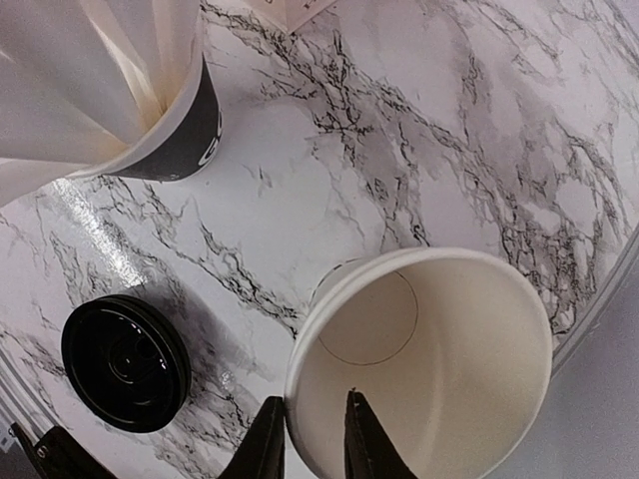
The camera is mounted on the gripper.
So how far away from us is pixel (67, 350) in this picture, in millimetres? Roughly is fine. 176
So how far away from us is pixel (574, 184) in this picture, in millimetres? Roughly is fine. 224
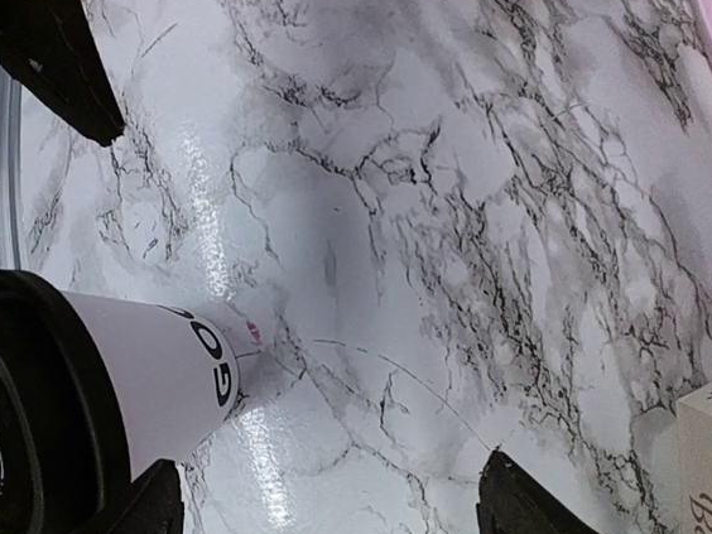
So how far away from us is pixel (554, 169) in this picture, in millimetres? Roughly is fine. 182
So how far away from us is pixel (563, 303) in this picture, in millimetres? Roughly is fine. 178
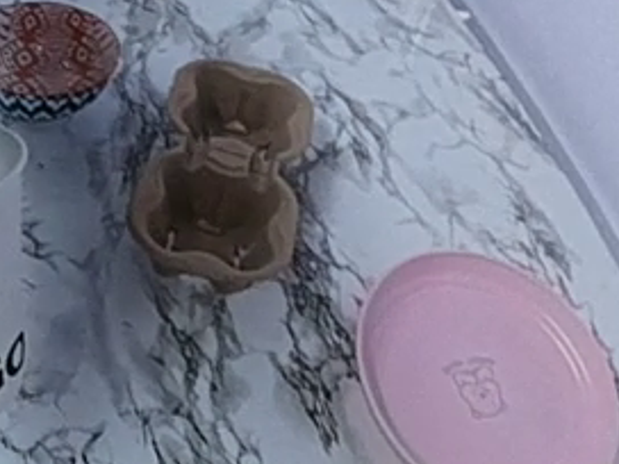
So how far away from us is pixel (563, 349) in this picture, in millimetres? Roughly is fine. 546
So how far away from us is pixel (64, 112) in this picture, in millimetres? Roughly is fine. 529
